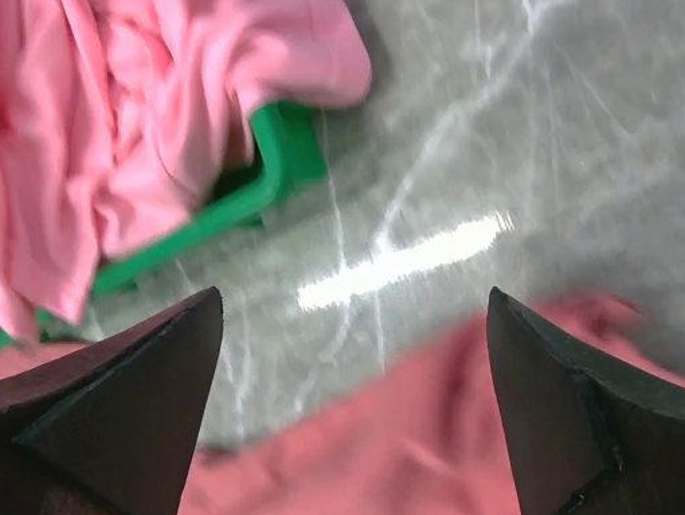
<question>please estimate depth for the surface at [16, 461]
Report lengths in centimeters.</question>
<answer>About 6.7 cm from the camera.</answer>
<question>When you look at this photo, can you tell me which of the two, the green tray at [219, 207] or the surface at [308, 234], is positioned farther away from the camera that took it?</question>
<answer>The more distant is the surface at [308, 234].</answer>
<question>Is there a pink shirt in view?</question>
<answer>yep</answer>
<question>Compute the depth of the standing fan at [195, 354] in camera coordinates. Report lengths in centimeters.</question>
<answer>I don't see a standing fan.</answer>
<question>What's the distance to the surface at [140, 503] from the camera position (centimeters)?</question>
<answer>About 10.1 cm from the camera.</answer>
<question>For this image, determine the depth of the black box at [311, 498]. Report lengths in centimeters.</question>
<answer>This image doesn't seem to have a black box in it.</answer>
